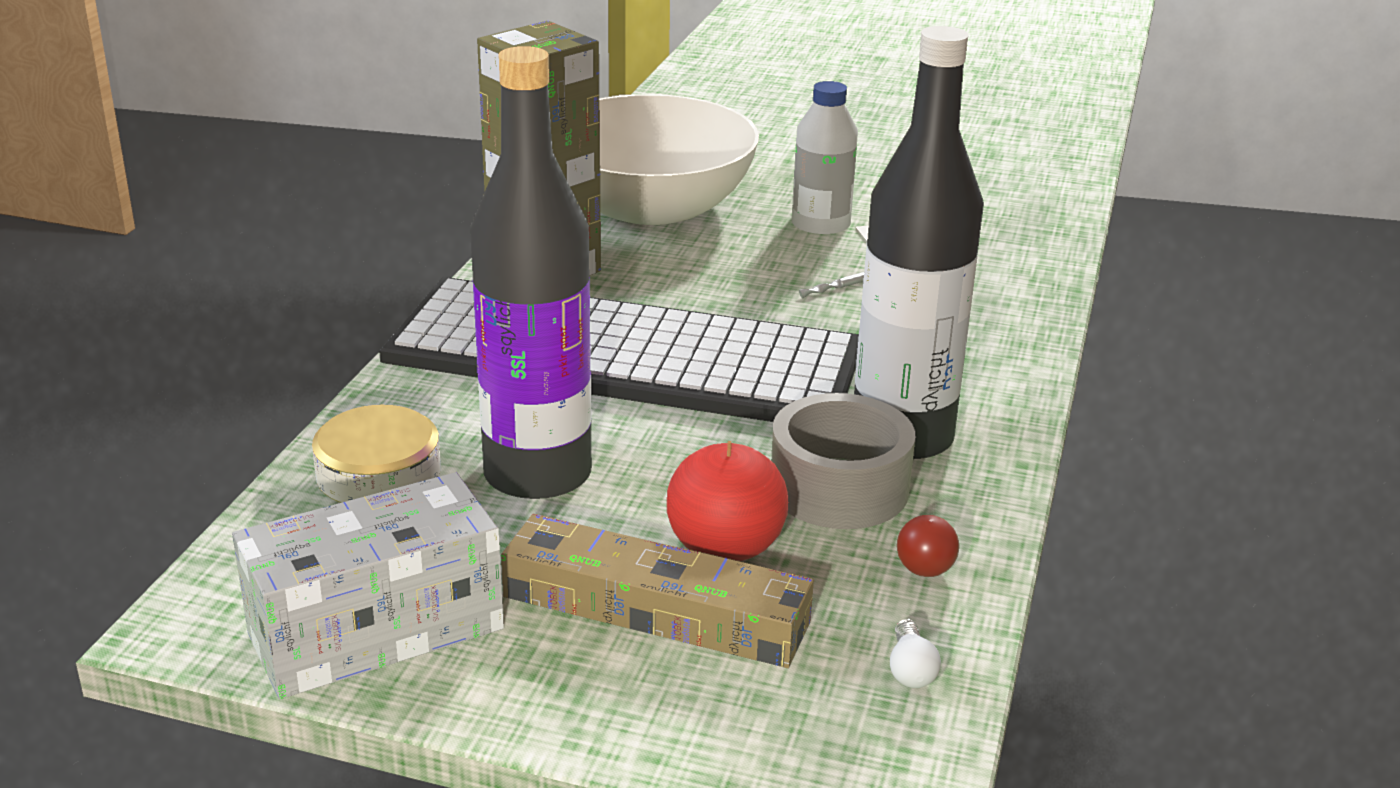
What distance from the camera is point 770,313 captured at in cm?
133.1

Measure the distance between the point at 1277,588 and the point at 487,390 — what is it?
1693 mm

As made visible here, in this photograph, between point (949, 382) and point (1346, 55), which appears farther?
point (1346, 55)

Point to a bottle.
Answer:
(531,300)

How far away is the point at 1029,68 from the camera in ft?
6.103

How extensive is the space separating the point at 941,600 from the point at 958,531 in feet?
0.253

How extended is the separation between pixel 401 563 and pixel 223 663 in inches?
5.11

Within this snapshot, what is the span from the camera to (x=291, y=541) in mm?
920

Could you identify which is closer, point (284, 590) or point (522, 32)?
point (284, 590)

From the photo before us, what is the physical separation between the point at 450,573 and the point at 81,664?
225mm

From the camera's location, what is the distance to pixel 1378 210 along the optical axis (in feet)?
11.608

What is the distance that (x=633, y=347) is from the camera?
1.243 metres

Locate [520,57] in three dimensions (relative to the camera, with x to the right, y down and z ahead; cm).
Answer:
(-10.8, -20.3, 96.7)

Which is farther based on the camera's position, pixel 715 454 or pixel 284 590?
pixel 715 454

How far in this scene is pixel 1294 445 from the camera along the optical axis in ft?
8.984

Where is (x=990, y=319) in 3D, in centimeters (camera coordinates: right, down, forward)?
(24.1, -6.2, 133.2)

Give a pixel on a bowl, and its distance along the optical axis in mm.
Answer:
(670,149), 1559 mm

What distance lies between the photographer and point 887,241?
1.072 metres

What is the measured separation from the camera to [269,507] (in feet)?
3.539
